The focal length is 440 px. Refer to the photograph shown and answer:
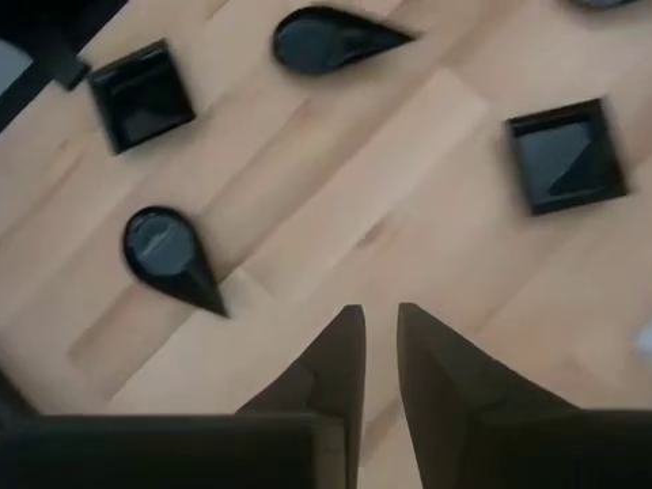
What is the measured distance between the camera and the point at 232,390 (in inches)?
10.88

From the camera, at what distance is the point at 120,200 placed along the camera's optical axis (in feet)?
0.978

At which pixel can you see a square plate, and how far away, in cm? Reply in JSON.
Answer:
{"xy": [567, 154], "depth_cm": 25.9}

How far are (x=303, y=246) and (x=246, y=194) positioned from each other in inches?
2.00

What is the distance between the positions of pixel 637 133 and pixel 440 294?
159mm

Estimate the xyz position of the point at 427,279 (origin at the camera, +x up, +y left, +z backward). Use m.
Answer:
(-0.022, -0.063, -0.272)

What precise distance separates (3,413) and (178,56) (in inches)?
9.97

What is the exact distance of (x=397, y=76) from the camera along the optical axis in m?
0.288

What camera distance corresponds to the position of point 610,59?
27.4 centimetres

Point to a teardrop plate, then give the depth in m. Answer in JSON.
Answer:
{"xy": [167, 258], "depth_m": 0.274}

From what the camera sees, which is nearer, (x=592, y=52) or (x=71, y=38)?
(x=592, y=52)

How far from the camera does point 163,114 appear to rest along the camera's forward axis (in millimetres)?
289

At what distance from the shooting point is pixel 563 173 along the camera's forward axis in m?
0.258

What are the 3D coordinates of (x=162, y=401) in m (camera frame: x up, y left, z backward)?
(-0.099, 0.103, -0.280)

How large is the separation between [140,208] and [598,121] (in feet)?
0.961

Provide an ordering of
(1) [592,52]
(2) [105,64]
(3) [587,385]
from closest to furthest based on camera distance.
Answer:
(3) [587,385]
(1) [592,52]
(2) [105,64]

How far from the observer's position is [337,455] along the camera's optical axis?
42 mm

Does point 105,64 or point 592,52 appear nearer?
point 592,52

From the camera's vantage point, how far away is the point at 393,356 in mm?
268
